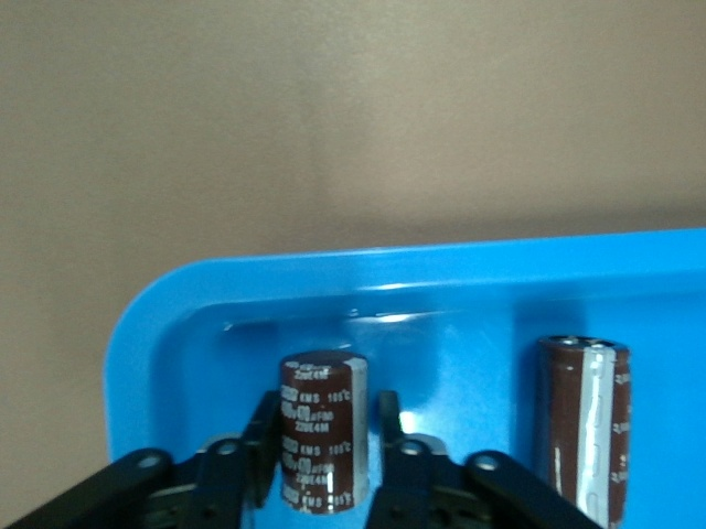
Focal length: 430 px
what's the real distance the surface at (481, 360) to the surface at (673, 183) 0.106 metres
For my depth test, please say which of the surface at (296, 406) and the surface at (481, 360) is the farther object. The surface at (481, 360)
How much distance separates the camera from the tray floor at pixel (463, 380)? 0.161 metres
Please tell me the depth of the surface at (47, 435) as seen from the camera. 0.153 metres
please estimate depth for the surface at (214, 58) 0.154 metres
